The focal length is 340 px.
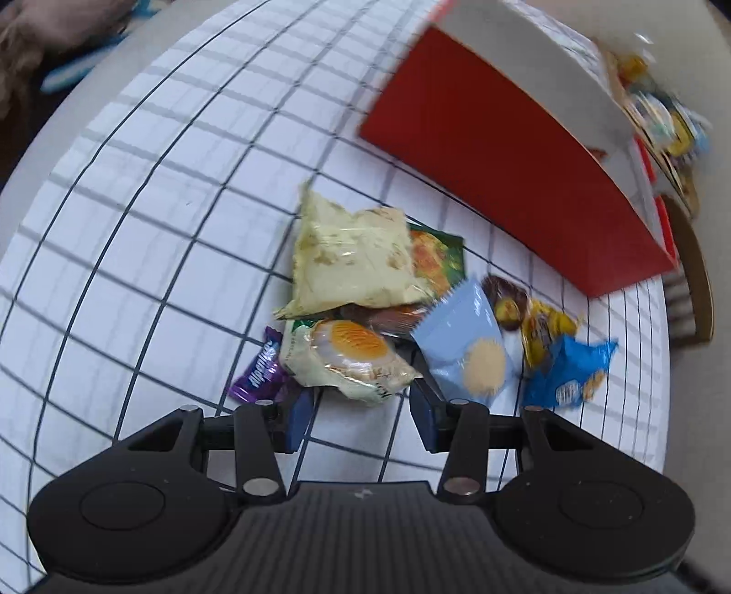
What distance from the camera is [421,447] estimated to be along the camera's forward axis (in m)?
0.19

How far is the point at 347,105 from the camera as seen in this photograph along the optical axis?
23.4 centimetres

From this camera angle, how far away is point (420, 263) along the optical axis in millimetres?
204

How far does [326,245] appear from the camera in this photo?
0.503 feet

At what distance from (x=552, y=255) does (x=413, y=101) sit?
0.17 metres

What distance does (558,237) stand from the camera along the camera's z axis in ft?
0.79

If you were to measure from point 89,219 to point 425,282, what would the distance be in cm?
20.0

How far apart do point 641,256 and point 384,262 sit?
217 millimetres

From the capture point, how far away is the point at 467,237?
0.24 metres

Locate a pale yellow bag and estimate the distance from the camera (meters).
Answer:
[352, 261], 0.158 meters

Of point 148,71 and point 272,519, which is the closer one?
point 272,519

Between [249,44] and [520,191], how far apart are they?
0.25 m

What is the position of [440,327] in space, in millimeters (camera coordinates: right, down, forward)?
(42, 12, 179)

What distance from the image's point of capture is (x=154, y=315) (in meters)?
0.15

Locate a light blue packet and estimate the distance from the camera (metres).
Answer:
(466, 352), 0.182 metres

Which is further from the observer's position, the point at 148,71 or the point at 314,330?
the point at 148,71

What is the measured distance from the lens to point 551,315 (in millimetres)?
224

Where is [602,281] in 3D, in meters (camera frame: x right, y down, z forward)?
(0.222, -0.022, 0.259)

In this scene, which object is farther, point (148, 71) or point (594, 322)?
point (594, 322)

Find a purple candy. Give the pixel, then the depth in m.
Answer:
(258, 375), 0.154 m
